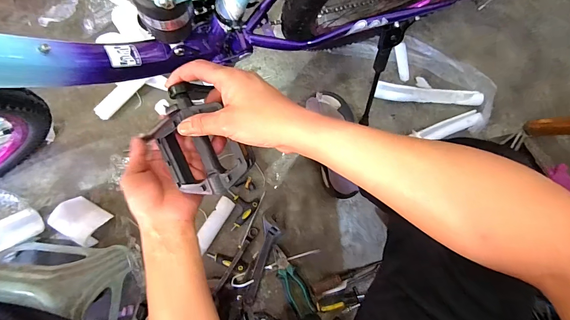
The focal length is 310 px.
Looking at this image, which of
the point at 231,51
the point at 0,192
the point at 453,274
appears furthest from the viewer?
the point at 0,192

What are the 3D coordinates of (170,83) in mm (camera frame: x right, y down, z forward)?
(-125, -84, 339)

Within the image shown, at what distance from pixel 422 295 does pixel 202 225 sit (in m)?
0.550

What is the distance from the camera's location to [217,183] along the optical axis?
13.66 inches

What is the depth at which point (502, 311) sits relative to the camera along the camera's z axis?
0.953ft

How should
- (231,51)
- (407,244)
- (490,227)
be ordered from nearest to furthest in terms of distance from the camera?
(490,227) < (407,244) < (231,51)

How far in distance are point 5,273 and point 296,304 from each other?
59.4 cm

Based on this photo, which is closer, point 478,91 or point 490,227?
point 490,227

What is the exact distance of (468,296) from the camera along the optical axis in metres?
0.301

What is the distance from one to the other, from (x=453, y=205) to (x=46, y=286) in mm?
687

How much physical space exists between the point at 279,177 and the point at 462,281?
1.762 ft

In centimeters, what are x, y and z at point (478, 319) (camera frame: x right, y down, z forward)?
(18.9, 15.6, 30.4)

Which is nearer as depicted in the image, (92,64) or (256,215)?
(92,64)

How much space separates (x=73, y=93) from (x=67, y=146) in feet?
0.435

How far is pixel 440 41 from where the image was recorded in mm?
882

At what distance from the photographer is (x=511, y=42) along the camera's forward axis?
0.910 metres

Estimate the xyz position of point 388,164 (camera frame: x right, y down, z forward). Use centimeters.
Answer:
(8.8, 0.4, 26.3)

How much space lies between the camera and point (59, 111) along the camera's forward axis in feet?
2.581

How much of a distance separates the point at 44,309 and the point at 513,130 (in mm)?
1143

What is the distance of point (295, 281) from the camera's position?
0.769 metres

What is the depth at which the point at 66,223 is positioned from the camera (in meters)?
0.689

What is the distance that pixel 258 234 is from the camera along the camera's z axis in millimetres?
789
